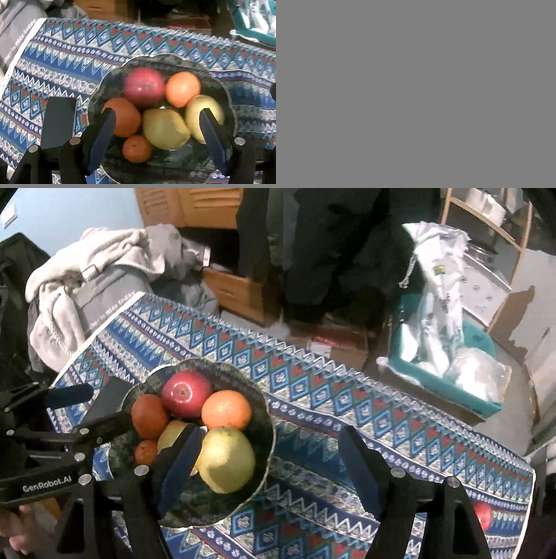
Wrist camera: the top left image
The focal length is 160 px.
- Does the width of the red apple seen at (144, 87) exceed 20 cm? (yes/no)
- No
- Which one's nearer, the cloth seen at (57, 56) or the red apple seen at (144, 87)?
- The red apple
